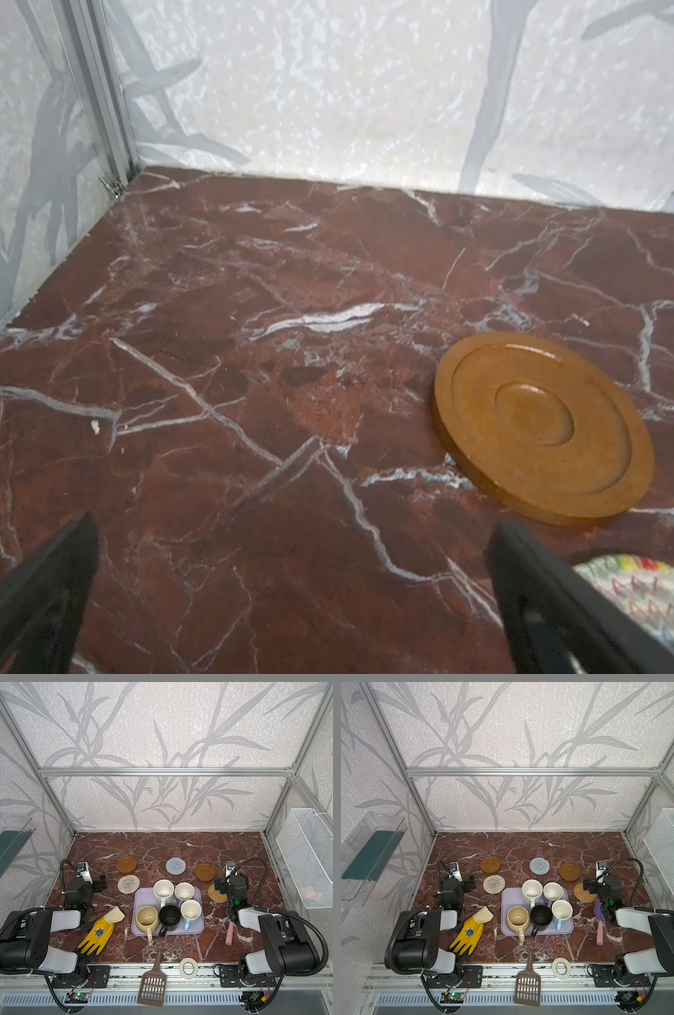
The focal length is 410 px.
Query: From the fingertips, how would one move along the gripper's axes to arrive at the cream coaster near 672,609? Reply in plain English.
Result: About 15.7 centimetres right, 8.9 centimetres down and 3.4 centimetres forward.
